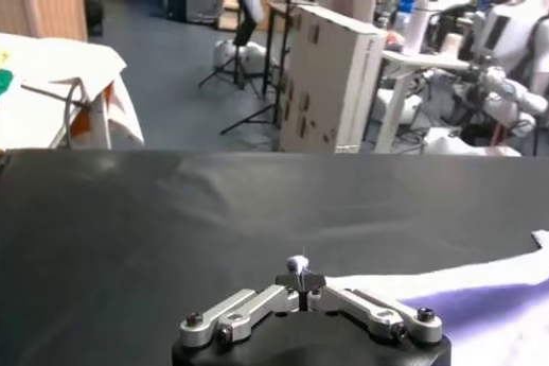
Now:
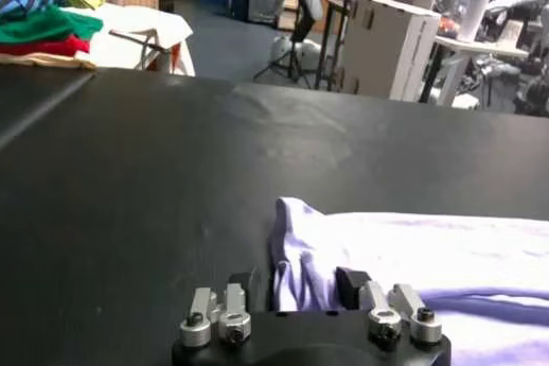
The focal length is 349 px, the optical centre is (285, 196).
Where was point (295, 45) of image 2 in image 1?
[238, 49]
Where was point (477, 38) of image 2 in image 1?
[421, 51]
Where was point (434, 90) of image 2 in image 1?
[381, 91]
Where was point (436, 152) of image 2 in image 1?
[410, 232]
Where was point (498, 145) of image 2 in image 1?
[468, 208]
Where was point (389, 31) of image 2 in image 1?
[336, 46]
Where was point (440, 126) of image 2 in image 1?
[408, 189]
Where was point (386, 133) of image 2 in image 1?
[355, 210]
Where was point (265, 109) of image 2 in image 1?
[218, 195]
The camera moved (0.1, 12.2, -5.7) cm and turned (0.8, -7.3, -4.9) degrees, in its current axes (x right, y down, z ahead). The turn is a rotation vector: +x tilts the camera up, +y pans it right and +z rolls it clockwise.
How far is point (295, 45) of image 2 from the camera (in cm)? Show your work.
Match in image 1: (238, 49)
Lens distortion: small
Without the rotation = (238, 49) rotated by (-0.8, 7.3, 4.9) degrees = (295, 54)
Parallax in y = 54 - 45 = 9 px, too small to triangulate
Estimated depth ≈ 355.1 cm
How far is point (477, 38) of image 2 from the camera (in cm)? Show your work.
Match in image 1: (421, 51)
Lens distortion: small
Without the rotation = (421, 51) rotated by (-0.8, 7.3, 4.9) degrees = (487, 63)
Parallax in y = 63 - 38 = 25 px
Pixels from centre = 63 - 196 = -133 px
Depth = (focal length · move down - pixels from centre · move ahead) / parallax = (349 · 12.2 - (-133) · (-5.7)) / 25 = (4257.8 - 758.1) / 25 = 3499.7 / 25 = 140.0 cm
